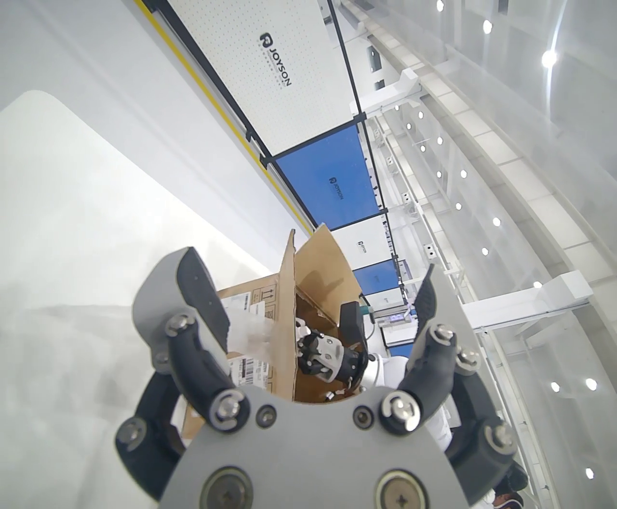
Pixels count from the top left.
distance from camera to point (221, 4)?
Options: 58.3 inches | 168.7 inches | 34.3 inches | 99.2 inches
58.3 inches
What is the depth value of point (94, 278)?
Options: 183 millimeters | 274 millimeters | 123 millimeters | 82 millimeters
274 millimeters
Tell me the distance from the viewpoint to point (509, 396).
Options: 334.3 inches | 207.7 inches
207.7 inches
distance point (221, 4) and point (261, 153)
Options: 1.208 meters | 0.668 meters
1.208 meters
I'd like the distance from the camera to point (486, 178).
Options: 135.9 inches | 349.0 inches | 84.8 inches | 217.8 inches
217.8 inches
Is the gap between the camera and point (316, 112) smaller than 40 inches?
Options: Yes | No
No
